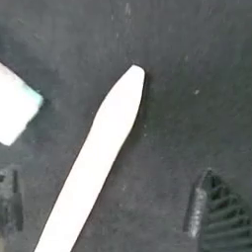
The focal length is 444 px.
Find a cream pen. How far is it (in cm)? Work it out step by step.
Pixel: (79, 174)
Edges: (50, 211), (83, 226)
Apparent span = sqrt((83 - 50)**2 + (226 - 211)**2) = 36 px
Real span ~ 1.3 cm
Depth = focal length * real span / apparent span = 444 * 1.3 / 36 = 16.0 cm
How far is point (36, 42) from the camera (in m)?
0.149
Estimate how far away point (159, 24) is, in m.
0.142
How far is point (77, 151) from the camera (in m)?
0.158
